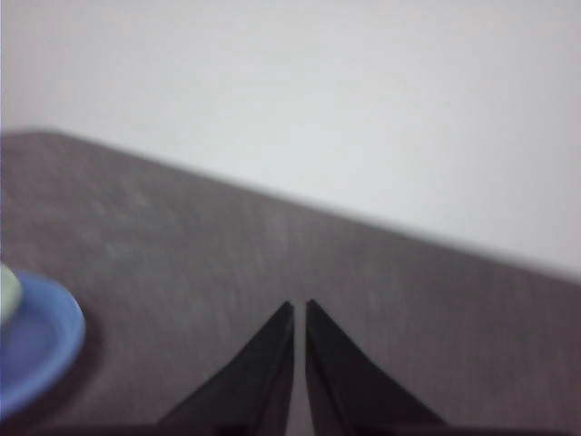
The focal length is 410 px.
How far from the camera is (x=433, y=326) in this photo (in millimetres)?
483

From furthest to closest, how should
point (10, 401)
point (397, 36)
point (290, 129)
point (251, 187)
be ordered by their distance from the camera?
point (251, 187) > point (290, 129) > point (397, 36) > point (10, 401)

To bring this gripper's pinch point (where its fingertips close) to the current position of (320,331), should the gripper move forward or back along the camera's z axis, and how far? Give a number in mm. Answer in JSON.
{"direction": "back", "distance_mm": 23}

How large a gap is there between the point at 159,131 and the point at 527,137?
2.159ft

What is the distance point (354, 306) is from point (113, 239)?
0.323 metres

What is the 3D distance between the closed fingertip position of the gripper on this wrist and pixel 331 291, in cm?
39.9

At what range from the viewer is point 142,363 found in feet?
1.159

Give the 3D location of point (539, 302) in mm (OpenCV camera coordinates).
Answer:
(339, 121, 577)

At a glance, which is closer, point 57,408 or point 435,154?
point 57,408

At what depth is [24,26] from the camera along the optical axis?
2.797 ft

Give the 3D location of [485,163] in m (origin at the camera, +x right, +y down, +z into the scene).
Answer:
(0.290, -0.083, 0.637)

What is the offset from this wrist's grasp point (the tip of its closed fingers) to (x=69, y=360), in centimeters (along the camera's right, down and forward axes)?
(-18.4, 8.6, 20.7)

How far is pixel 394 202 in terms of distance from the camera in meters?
0.709

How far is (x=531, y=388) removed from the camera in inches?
16.25

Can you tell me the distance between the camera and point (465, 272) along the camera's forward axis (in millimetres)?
623

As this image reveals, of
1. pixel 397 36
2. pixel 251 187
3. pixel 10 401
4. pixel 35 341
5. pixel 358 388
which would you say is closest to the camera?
pixel 358 388

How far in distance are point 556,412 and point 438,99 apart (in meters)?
0.440

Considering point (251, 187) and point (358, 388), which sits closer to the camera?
point (358, 388)

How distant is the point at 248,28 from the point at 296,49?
92 mm

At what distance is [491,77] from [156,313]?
0.550 metres

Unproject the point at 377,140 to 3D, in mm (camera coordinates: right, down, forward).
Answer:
(132, -128, 683)

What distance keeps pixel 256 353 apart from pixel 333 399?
0.021m

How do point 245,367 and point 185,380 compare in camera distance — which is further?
point 185,380

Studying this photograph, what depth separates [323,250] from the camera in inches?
24.19

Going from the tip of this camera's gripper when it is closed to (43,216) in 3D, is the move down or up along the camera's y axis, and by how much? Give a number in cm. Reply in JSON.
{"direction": "up", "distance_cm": 3.0}

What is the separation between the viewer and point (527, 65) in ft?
1.891

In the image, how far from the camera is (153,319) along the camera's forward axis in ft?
1.342
